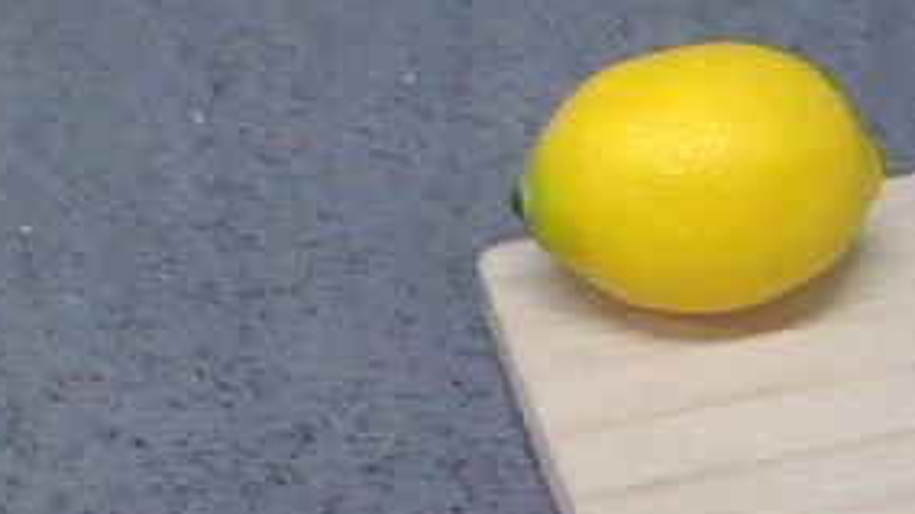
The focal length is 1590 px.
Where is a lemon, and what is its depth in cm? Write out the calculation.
Location: (706, 176)
Endpoints: (564, 106), (844, 246)
Apparent size = √((844 − 564)² + (246 − 106)²) = 313 px
Real size ≈ 7.6 cm
Distance = focal length × real size / apparent size = 1590 × 7.6 / 313 = 38.6 cm
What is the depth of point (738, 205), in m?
0.37
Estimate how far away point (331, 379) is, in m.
0.42
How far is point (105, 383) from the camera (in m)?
0.42
